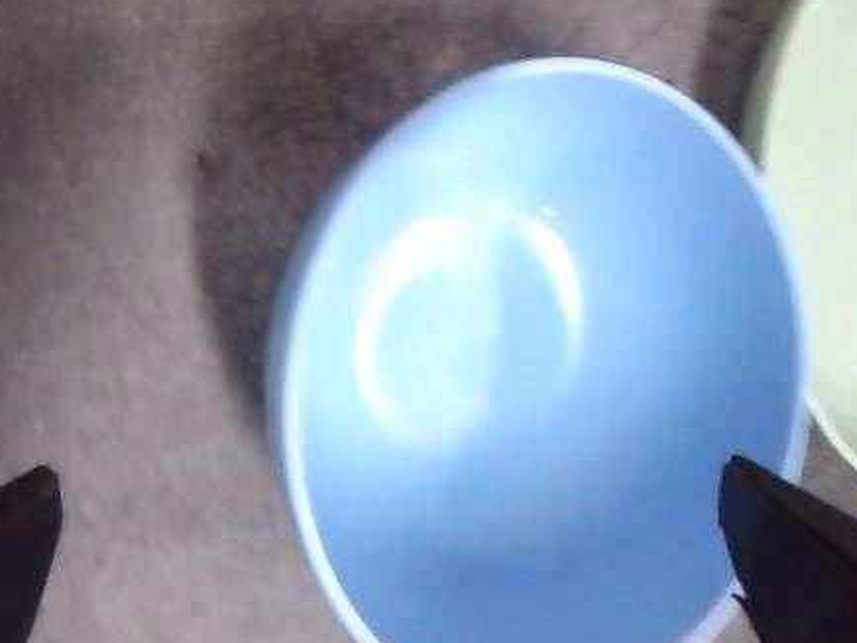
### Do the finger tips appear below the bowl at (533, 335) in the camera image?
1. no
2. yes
2.

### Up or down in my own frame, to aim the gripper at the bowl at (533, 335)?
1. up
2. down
2.

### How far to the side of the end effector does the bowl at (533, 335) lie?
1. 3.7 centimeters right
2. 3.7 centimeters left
1.

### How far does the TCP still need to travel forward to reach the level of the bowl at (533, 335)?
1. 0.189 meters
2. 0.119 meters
2.

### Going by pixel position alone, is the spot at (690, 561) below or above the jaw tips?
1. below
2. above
1.

